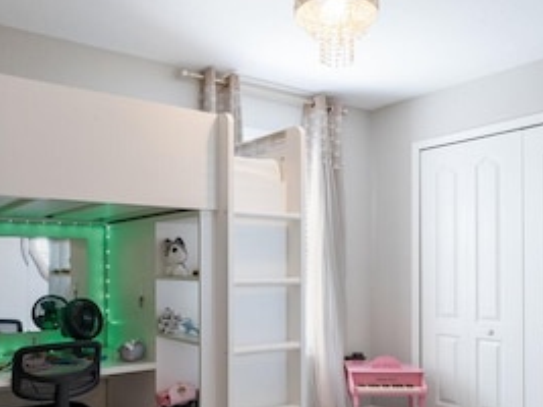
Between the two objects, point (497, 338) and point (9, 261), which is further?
point (497, 338)

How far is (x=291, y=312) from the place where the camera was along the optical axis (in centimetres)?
272

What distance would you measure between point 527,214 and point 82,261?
2822 mm

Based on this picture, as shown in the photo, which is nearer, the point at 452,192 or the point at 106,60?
the point at 106,60

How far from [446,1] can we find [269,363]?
1.97 metres

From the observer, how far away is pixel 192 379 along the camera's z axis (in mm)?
2555

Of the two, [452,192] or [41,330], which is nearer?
[41,330]

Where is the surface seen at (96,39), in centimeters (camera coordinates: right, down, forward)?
(-101, -91, 327)

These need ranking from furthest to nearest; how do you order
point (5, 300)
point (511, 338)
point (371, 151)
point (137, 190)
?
point (371, 151) → point (511, 338) → point (5, 300) → point (137, 190)

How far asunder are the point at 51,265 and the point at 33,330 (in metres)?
0.38

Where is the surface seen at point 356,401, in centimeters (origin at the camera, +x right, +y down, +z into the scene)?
(60, 143, 392)

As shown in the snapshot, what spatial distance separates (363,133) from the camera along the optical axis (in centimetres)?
481

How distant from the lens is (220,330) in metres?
2.43

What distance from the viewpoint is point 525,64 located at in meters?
3.83

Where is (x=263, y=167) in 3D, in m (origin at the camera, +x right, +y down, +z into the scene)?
(-0.05, -0.16, 2.76)

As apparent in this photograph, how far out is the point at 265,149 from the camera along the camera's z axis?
3003 mm

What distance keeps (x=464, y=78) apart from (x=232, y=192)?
2358 mm

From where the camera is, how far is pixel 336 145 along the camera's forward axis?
438 centimetres

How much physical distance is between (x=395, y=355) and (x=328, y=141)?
5.81 ft

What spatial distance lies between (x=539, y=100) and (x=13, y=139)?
315 centimetres

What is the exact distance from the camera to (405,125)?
15.0 ft

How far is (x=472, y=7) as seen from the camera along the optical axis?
302 cm

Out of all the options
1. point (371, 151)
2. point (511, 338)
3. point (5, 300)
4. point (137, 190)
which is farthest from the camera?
point (371, 151)
